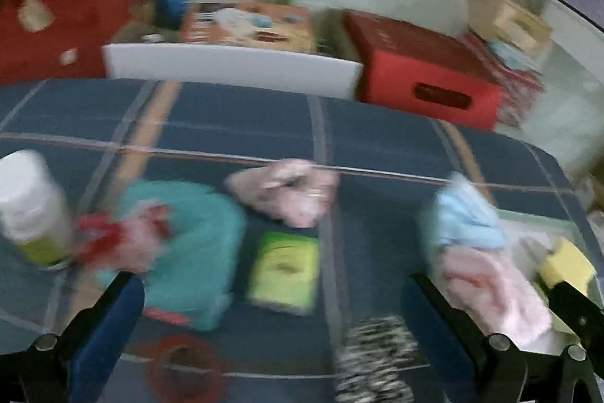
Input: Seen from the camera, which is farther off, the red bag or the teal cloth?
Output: the red bag
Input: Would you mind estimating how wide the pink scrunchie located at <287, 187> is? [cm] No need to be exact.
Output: roughly 6cm
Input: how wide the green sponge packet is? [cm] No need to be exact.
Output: roughly 5cm
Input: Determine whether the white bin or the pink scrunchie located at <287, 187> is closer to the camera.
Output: the pink scrunchie
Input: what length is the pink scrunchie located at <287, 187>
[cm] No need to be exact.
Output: roughly 10cm
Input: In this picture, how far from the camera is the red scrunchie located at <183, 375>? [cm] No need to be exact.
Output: roughly 20cm
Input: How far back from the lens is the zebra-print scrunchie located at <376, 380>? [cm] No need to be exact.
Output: roughly 19cm
